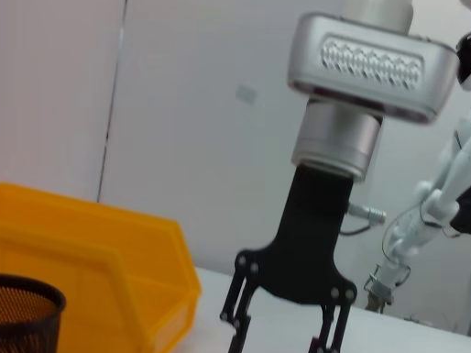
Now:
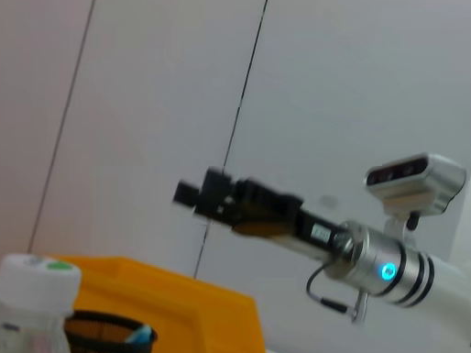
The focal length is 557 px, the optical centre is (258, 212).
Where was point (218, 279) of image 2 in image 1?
[127, 195]
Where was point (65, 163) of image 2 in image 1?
out of view
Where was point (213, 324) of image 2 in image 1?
[133, 257]
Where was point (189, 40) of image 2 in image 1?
out of view
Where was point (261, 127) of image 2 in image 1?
[159, 10]
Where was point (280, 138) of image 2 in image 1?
[184, 23]
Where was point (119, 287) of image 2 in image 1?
[4, 232]
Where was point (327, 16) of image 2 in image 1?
out of view
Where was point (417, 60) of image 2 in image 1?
out of view
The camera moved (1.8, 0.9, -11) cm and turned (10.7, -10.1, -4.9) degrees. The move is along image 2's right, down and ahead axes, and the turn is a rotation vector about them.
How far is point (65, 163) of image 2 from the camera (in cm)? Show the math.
Match in image 1: out of view, so can't triangulate
Estimated depth ≈ 63.5 cm
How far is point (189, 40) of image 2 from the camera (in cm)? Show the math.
Match in image 1: out of view, so can't triangulate
Estimated depth ≈ 80.2 cm
